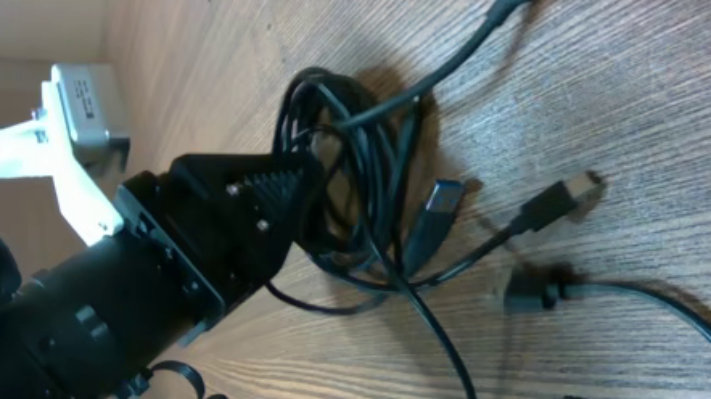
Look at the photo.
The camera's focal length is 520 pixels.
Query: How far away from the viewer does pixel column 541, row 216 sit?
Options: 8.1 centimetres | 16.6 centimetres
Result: 16.6 centimetres
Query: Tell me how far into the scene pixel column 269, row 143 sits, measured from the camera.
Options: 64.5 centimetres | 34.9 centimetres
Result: 34.9 centimetres
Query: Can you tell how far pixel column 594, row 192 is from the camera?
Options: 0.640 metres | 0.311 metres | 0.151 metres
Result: 0.151 metres
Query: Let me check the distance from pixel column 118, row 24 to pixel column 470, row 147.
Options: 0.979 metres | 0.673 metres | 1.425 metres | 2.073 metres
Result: 0.673 metres
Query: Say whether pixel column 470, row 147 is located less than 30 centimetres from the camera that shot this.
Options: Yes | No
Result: Yes
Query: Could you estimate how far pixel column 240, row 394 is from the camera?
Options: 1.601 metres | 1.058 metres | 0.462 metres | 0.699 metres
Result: 0.462 metres
